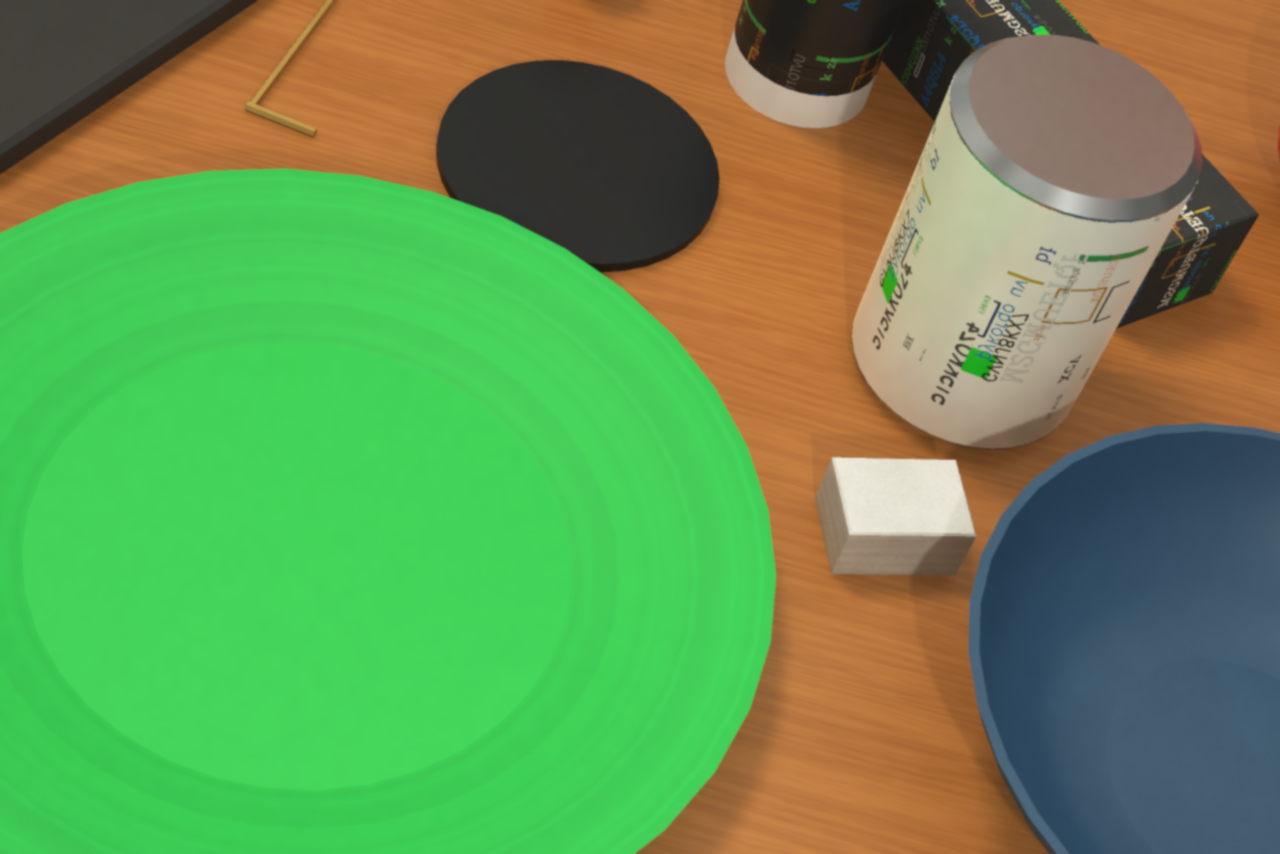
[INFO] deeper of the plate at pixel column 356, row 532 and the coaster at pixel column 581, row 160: The coaster.
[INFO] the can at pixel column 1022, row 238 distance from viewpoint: 587 millimeters.
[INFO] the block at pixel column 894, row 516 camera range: 609 millimeters.
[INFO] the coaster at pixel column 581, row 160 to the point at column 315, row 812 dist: 256 millimeters.
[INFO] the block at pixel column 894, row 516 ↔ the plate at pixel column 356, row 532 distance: 152 millimeters.
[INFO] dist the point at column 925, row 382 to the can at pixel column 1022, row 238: 69 millimeters.
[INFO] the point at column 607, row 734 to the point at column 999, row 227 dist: 176 millimeters.
